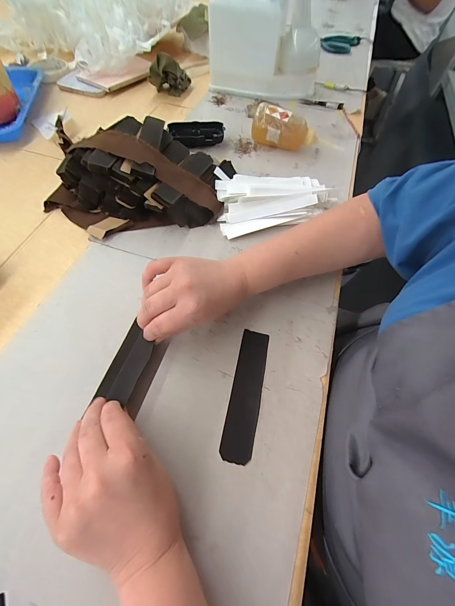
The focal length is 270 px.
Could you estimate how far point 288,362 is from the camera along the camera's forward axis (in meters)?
0.320

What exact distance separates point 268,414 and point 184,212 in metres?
0.306

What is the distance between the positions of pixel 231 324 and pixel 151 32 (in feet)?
2.803

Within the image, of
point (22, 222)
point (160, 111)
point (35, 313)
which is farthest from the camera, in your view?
point (160, 111)

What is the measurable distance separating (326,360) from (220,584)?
224 millimetres

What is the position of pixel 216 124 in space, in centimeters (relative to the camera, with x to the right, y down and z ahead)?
(-2.2, -36.0, 53.5)

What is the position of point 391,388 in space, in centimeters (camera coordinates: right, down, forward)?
(12.7, 6.7, 21.2)

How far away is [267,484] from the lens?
26.1cm

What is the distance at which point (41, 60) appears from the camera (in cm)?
66.2

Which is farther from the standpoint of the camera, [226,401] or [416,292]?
[226,401]

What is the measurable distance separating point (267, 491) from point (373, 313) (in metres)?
0.311

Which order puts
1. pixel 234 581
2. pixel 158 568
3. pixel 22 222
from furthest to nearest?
pixel 22 222
pixel 234 581
pixel 158 568

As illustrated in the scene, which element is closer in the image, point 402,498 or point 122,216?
point 402,498

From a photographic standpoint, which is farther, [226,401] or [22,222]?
[22,222]

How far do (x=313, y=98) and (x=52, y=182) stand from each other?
2.030 ft

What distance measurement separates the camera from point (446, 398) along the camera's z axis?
147mm

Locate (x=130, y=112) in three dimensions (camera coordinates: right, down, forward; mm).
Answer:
(-219, -434, 602)

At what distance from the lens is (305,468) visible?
267 millimetres

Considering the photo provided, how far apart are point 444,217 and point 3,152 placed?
689 millimetres

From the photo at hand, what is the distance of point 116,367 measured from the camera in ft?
1.006

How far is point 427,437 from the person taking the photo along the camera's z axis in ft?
0.513

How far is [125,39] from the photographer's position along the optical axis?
23.22 inches

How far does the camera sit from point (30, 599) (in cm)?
22.3
